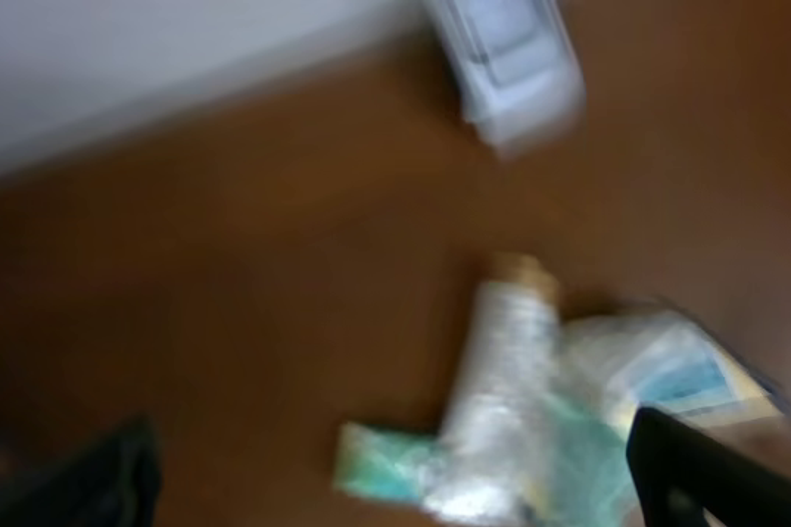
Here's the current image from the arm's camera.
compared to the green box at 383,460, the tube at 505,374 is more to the right in this shot.
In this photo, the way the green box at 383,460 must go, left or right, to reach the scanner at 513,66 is right.
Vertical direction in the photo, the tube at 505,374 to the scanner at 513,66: up.
